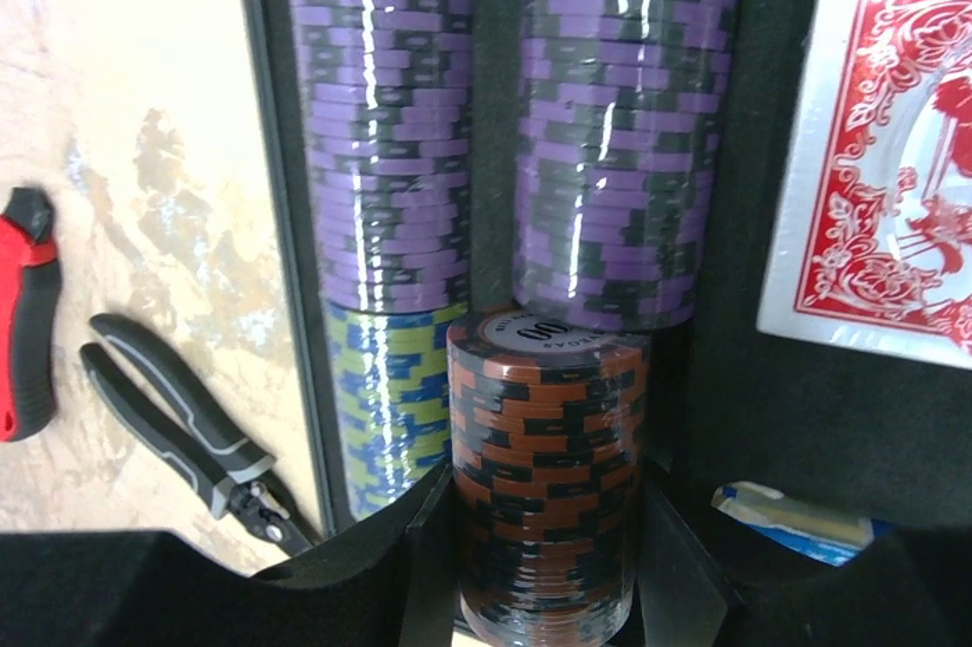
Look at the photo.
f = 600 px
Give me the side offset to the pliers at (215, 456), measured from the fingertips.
Left: 6 inches
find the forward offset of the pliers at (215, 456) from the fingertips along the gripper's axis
3 inches
